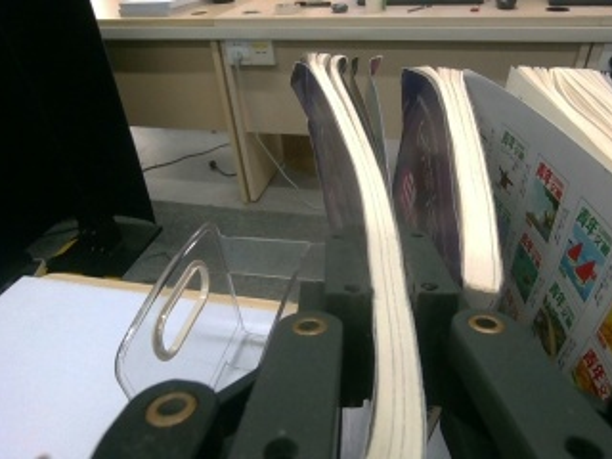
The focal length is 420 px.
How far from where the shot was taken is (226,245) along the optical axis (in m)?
0.35

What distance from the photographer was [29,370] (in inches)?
16.45

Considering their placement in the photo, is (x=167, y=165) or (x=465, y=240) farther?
(x=167, y=165)

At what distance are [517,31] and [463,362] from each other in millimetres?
1375

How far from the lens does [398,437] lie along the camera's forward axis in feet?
0.20

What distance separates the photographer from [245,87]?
1535 mm

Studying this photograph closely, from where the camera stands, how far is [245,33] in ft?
4.59

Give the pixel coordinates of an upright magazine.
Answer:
[352,163]

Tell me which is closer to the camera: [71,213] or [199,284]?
[199,284]

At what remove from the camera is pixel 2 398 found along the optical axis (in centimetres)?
39.4

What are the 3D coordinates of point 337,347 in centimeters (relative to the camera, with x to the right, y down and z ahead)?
(0.5, 1.8, 6.4)

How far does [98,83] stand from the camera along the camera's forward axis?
123.7 cm

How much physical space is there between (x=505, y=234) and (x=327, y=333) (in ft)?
0.54

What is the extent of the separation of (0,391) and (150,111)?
4.870 ft

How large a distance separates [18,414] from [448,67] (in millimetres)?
1319

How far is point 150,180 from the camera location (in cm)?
206.2

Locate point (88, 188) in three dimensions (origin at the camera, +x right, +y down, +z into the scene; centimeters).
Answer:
(-73.5, -14.0, 146.6)

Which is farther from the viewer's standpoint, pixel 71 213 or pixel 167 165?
pixel 167 165
